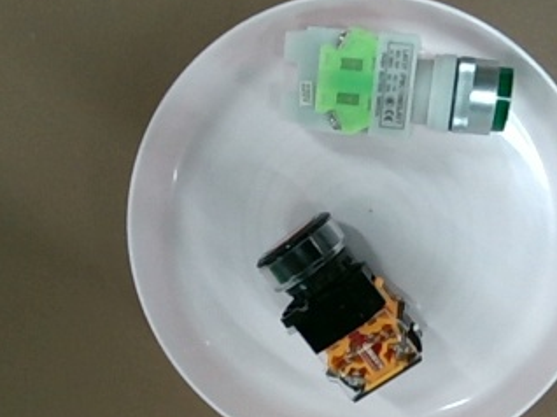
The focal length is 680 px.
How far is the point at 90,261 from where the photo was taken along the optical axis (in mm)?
304

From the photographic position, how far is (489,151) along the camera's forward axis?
0.254 meters

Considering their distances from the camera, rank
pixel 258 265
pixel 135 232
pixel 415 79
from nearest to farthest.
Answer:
1. pixel 415 79
2. pixel 258 265
3. pixel 135 232

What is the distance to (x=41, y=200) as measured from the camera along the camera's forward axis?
0.305 meters

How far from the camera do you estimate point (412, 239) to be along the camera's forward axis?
0.268 meters

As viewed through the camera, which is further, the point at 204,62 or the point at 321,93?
the point at 204,62

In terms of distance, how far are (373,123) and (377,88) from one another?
0.012 meters

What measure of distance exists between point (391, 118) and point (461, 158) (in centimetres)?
4.1

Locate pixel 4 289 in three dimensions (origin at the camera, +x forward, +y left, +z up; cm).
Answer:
(31.6, 12.1, -3.7)

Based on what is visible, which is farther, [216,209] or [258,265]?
[216,209]

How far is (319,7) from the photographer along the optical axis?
0.250 m

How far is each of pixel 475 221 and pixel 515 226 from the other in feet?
0.052

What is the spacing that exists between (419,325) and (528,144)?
8.4 cm

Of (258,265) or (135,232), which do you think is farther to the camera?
(135,232)

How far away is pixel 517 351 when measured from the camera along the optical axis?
26.1cm

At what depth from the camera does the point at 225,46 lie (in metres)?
0.261

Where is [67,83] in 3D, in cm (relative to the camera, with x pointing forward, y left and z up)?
(29.5, 8.5, 5.1)

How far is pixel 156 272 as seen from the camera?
286 mm

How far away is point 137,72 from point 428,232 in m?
0.134

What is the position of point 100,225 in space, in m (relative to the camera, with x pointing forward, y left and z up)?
(0.301, 0.075, -0.008)

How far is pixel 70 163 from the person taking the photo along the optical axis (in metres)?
0.300

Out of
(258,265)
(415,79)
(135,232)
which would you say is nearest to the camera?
(415,79)

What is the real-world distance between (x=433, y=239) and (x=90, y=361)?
0.533 feet
